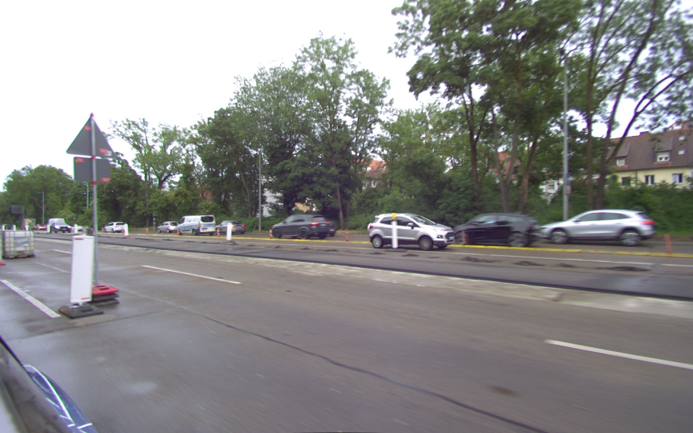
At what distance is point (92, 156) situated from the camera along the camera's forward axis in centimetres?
669

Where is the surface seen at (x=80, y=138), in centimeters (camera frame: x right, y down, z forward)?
(-478, -137, 659)

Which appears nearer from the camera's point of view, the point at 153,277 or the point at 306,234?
the point at 153,277

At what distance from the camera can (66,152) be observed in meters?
6.39

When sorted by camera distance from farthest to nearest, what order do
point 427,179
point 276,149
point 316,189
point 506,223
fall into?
point 276,149 → point 316,189 → point 427,179 → point 506,223

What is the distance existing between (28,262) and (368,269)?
47.4ft

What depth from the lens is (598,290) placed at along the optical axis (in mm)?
7049

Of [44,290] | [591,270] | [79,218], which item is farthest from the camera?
[79,218]

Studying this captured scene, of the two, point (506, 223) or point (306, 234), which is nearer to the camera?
point (506, 223)

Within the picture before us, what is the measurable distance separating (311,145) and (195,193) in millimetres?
23082

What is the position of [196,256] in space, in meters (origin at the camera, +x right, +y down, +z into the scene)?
(-6.63, 1.85, 16.50)

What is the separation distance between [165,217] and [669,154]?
70671mm

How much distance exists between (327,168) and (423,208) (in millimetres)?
10611

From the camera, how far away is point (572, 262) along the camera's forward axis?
10839 mm

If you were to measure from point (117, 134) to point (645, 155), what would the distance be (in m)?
76.6

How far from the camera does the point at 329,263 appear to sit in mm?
12027

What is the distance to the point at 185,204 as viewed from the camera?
49749 mm

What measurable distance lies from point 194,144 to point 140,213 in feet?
65.7

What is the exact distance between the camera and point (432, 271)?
9641 mm

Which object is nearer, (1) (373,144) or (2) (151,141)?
(1) (373,144)

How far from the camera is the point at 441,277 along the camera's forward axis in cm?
915

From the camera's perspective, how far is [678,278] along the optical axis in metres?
7.65

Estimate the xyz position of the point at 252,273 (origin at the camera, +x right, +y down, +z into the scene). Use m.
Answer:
(-2.53, 1.60, 10.21)
